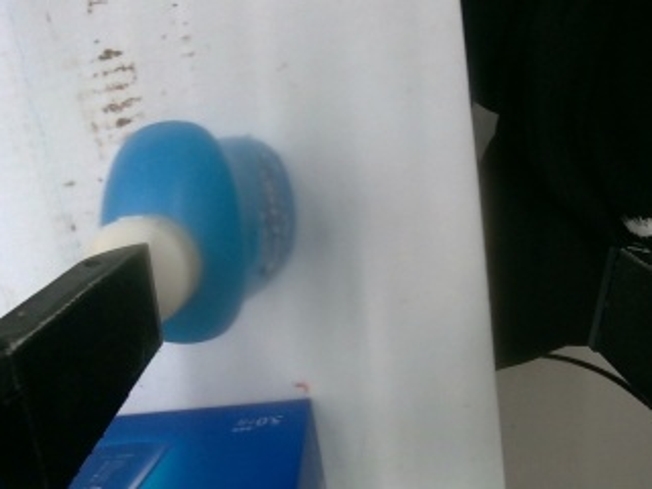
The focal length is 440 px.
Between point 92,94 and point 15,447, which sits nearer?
point 15,447

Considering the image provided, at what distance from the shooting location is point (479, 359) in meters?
0.33

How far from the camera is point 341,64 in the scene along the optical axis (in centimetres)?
29.7

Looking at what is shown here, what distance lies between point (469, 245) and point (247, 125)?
0.18 m

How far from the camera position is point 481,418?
0.33 meters

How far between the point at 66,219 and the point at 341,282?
0.680ft

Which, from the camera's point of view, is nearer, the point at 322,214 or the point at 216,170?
the point at 216,170

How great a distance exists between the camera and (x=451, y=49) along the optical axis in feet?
0.96

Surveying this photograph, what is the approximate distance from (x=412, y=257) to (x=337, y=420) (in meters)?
0.14

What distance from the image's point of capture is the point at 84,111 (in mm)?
310

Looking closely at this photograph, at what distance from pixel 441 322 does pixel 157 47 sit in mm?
278

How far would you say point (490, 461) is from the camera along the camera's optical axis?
0.34 m

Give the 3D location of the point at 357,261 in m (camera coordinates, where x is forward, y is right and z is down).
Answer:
(0.318, 0.023, 0.012)

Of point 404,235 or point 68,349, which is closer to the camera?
point 68,349

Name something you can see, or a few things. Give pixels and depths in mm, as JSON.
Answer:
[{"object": "bottle", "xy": [206, 229], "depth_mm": 151}]

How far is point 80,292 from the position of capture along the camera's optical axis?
0.239ft

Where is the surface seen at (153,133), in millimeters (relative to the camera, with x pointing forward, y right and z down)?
(163, -64, -41)

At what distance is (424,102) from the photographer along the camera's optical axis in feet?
0.98
